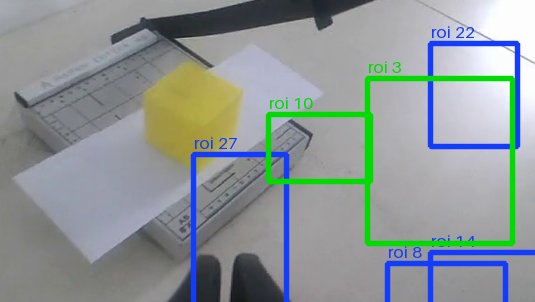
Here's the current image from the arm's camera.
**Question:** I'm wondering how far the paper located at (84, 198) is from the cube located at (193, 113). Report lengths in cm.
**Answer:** 11.5 centimeters

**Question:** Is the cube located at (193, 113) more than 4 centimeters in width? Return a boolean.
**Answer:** true

